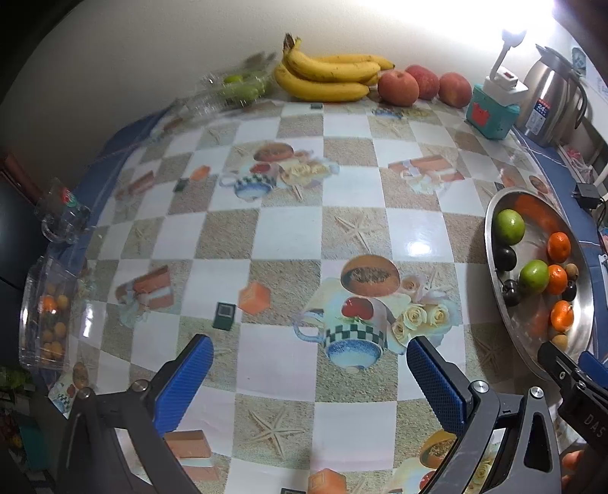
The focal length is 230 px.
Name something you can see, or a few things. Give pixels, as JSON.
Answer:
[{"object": "glass mug", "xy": [63, 218]}]

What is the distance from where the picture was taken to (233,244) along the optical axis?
228 millimetres

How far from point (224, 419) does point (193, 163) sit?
325 mm

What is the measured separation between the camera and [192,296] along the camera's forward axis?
0.209 m

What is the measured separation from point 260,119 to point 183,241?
23.3 centimetres

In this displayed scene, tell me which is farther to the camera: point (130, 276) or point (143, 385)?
point (130, 276)

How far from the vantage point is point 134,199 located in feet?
0.922

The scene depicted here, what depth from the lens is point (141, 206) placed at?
27.2 centimetres

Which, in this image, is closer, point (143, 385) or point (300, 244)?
point (143, 385)

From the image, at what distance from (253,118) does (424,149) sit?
26.8 centimetres

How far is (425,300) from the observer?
188 millimetres

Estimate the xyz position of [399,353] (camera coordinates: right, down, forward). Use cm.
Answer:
(7.5, 7.1, 17.3)

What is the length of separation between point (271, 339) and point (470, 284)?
194mm

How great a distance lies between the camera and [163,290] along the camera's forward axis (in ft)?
0.702

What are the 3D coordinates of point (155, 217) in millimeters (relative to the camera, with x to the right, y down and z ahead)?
(-202, -67, 258)

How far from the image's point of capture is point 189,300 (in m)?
0.207

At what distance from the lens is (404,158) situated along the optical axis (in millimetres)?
256

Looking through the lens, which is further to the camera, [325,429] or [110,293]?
[110,293]
